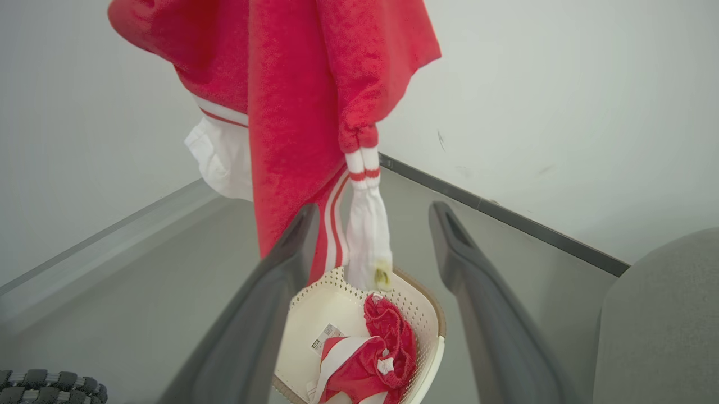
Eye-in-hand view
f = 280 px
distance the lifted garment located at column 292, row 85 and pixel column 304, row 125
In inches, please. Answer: The lifted garment located at column 292, row 85 and pixel column 304, row 125 sit about 0.6 inches from each other.
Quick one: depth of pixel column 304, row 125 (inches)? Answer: Seen from the camera, pixel column 304, row 125 lies at a depth of 4.7 inches.
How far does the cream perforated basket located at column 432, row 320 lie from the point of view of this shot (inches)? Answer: The cream perforated basket located at column 432, row 320 appears at a camera distance of 18.2 inches.
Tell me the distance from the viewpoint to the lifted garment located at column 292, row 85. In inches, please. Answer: The lifted garment located at column 292, row 85 sits 4.4 inches from the camera.
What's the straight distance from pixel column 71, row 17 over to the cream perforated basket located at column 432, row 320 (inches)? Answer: The vector from pixel column 71, row 17 to the cream perforated basket located at column 432, row 320 has a length of 33.3 inches.
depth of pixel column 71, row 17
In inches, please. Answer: The camera is separated from pixel column 71, row 17 by 18.1 inches.
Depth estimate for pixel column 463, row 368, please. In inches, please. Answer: Measured from the camera, pixel column 463, row 368 is 21.3 inches away.
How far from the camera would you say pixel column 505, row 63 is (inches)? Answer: The depth of pixel column 505, row 63 is 23.3 inches.
